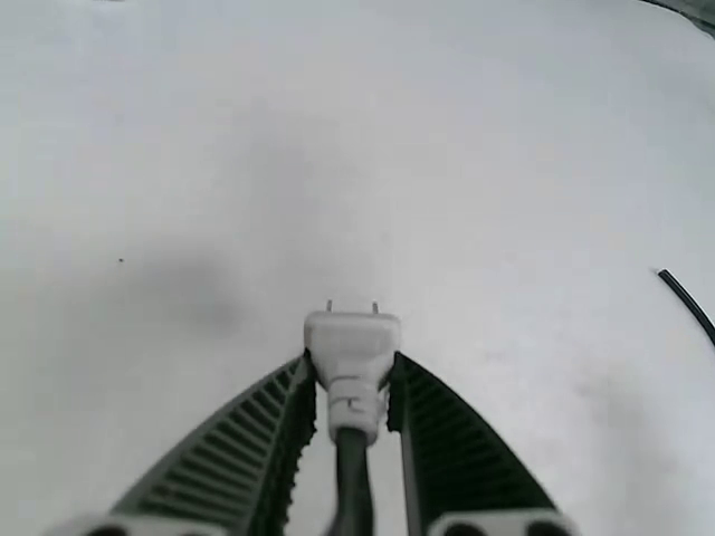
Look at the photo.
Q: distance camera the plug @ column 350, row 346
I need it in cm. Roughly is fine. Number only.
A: 12
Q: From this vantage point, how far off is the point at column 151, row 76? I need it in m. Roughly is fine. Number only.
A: 0.21
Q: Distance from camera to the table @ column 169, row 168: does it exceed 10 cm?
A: Yes
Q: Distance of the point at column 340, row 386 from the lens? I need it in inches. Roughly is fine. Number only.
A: 4
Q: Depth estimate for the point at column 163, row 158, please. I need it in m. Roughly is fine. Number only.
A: 0.20
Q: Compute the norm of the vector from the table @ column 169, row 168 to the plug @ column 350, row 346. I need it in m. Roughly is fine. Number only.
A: 0.11
